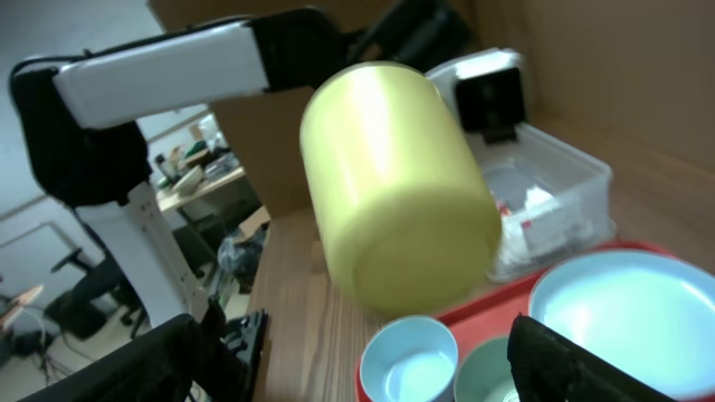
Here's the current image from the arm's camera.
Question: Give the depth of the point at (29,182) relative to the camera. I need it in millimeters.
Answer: Approximately 2669 mm.

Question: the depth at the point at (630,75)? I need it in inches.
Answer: I'd say 22.8 in.

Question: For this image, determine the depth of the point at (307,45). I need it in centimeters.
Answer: Its depth is about 27.7 cm.

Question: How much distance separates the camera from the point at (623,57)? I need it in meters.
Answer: Around 0.576 m.

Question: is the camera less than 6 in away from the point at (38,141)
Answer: No

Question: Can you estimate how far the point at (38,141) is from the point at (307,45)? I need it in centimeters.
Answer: ~24.9 cm

